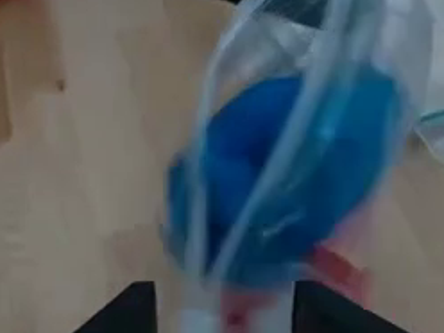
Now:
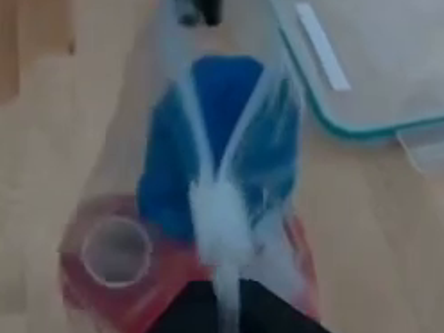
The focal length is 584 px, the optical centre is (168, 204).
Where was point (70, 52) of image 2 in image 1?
[61, 88]
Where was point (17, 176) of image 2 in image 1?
[16, 219]
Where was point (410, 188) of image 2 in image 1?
[437, 183]
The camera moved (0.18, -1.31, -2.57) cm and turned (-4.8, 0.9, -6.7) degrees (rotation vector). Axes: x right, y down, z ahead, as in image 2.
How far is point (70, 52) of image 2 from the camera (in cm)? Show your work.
Same point in image 1: (61, 88)
Lens distortion: small
Corrected for the turn = (61, 88) rotated by (4.8, -0.9, 6.7) degrees = (67, 23)
Shift in y = 23 − 52 = -29 px
Pixels from centre = 23 − 204 = -181 px
Depth = (focal length × move down − pixels from centre × move ahead) / shift = (584 × (-1.31) − (-181) × (-2.57)) / (-29) = (-765.04 − 465.17) / (-29) = -1230.21 / (-29) = 42.4 cm
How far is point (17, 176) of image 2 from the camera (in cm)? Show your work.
Same point in image 1: (16, 219)
Lens distortion: small
Corrected for the turn = (16, 219) rotated by (4.8, -0.9, 6.7) degrees = (8, 152)
Shift in y = 152 − 176 = -24 px
Pixels from centre = 152 − 204 = -52 px
Depth = (focal length × move down − pixels from centre × move ahead) / shift = (584 × (-1.31) − (-52) × (-2.57)) / (-24) = (-765.04 − 133.64) / (-24) = -898.68 / (-24) = 37.4 cm
